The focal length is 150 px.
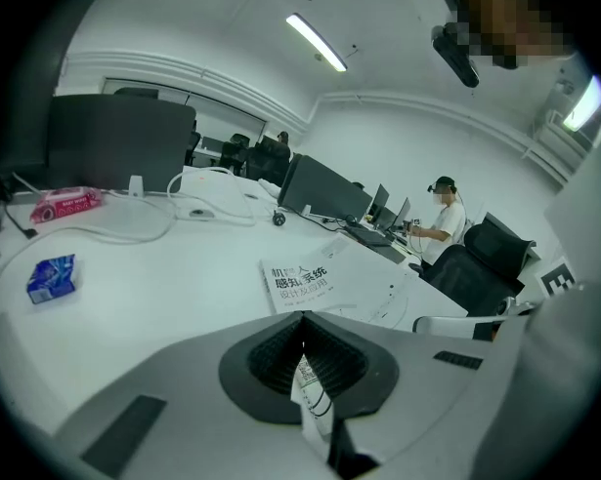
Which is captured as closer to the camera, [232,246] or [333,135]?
[232,246]

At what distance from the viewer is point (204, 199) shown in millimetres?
428

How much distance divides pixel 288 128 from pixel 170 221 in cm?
388.6

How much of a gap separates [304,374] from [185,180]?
735mm

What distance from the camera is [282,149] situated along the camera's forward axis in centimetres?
133.1

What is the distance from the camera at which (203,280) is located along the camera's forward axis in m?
0.191

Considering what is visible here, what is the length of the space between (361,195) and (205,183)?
0.914 meters

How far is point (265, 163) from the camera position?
130.0cm

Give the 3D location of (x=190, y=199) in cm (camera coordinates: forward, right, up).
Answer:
(38.6, -34.1, 12.6)

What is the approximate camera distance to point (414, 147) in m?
1.789

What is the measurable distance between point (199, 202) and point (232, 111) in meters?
3.516

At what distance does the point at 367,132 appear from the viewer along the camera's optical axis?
2.267 metres

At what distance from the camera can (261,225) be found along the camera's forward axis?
43.0 centimetres

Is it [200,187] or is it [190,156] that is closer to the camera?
[200,187]

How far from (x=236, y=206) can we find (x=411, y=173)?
2589 millimetres

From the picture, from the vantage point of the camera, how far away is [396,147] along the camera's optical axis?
6.501 ft

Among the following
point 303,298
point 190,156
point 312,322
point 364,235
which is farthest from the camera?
point 190,156

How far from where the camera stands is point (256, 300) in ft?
0.668

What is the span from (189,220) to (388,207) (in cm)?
254.2

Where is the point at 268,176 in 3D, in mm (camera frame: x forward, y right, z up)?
(1374, -320, 635)

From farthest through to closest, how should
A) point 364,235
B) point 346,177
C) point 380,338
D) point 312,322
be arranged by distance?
point 346,177 → point 364,235 → point 312,322 → point 380,338

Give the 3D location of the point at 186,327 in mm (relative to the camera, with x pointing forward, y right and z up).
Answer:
(126, -128, -98)

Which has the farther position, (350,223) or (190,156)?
(190,156)
